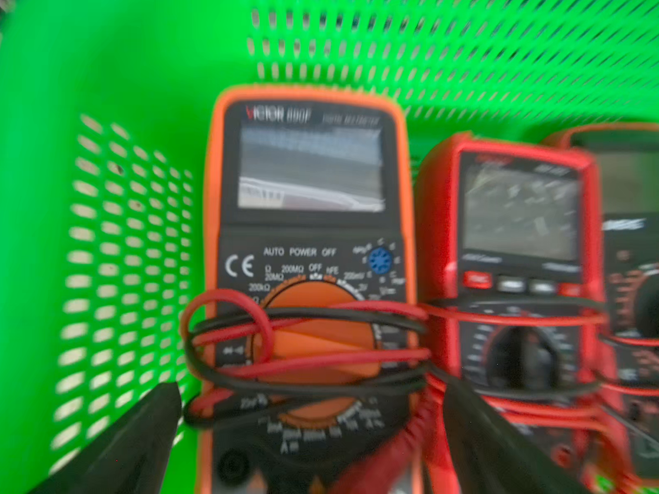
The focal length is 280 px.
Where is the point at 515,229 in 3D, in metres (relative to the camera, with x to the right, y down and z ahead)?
(0.086, -0.008, 0.134)

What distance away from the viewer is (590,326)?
5.20 inches

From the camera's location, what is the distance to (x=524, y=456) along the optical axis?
72mm

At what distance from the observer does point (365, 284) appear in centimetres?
9.9

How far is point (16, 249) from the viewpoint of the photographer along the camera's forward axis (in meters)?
0.071

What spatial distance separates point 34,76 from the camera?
2.93 inches

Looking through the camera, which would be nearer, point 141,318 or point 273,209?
point 273,209

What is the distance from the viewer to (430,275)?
13.7cm

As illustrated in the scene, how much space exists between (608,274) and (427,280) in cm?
10.2

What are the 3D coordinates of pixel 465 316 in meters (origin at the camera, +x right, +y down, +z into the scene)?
(0.058, 0.028, 0.122)

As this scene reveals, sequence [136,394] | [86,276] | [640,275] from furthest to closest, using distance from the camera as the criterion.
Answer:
[640,275] → [136,394] → [86,276]

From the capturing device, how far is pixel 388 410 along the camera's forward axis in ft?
0.311

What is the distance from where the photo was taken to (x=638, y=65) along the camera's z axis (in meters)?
0.147

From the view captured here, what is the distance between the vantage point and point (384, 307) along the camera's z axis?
0.095 meters

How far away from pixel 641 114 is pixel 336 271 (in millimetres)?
221

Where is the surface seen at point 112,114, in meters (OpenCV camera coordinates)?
(-0.083, -0.047, 0.101)

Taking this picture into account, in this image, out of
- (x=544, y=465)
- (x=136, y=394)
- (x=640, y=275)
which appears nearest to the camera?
(x=544, y=465)

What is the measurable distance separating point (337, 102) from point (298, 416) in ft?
0.356

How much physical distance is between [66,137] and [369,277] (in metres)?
0.109

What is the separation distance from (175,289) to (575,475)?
7.89 inches

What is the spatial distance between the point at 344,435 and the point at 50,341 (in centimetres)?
9.5

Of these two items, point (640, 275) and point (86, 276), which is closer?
point (86, 276)

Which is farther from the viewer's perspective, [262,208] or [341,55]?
[341,55]
